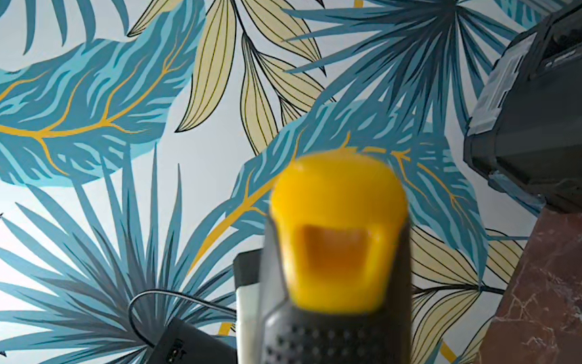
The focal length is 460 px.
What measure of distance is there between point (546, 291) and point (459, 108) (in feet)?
1.031

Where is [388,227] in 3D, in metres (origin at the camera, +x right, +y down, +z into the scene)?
(0.014, 0.006, 0.061)

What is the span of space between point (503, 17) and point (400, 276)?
83.6cm

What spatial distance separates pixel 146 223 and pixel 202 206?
8.9cm

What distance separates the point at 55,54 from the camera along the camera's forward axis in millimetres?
737

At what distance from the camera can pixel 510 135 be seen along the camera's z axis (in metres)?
0.499

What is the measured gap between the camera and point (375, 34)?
2.491 ft

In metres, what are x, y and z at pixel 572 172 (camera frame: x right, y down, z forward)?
(0.292, -0.009, 0.445)

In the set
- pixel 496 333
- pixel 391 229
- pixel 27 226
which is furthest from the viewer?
pixel 27 226

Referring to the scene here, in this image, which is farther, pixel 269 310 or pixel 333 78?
pixel 333 78

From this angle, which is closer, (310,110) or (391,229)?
(391,229)

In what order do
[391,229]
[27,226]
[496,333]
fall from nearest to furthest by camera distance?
[391,229]
[496,333]
[27,226]

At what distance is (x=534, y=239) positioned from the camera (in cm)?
67.3

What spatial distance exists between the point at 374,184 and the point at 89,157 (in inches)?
29.20

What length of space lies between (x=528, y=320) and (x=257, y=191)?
17.38 inches

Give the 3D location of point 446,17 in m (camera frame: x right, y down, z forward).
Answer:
(0.267, -0.258, 0.765)

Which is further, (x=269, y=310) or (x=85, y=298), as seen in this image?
(x=85, y=298)

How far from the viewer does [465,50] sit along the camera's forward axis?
0.764 metres

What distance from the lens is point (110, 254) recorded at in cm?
73.3

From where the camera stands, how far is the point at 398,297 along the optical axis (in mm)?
63

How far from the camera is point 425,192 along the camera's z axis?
2.473ft

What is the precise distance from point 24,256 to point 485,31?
0.813m

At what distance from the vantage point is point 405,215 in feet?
0.207
